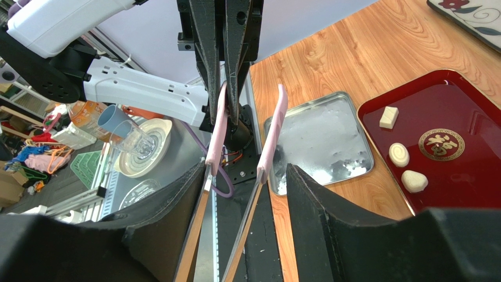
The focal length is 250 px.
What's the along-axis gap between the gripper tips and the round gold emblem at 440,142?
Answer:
157 millimeters
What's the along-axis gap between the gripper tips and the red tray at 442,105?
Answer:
220 millimeters
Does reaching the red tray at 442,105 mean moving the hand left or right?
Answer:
Right
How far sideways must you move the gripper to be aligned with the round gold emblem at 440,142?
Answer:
Right 294 millimeters
